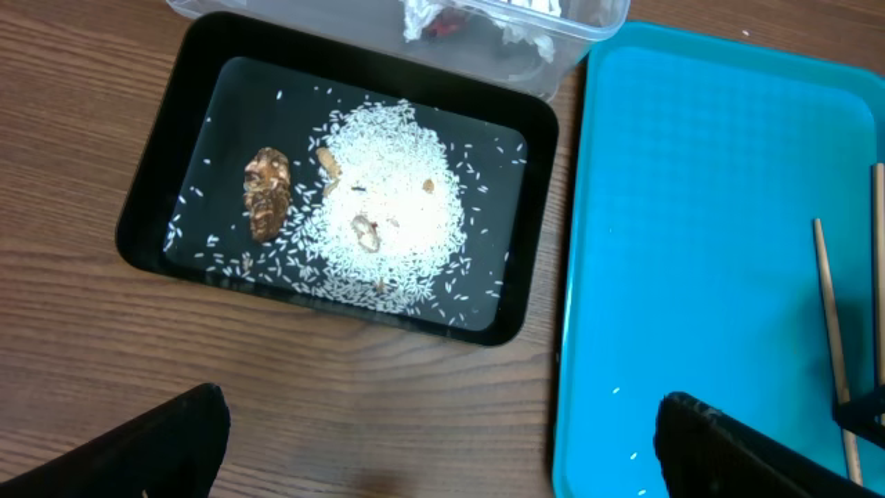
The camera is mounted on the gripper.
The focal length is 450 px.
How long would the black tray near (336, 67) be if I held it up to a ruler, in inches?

Roughly 10.7 in at its longest.

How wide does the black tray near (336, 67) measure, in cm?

Maybe 18.9 cm.

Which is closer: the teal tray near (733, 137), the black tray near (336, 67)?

Going with the black tray.

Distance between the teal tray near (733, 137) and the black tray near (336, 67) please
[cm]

The distance is about 34.4 cm.

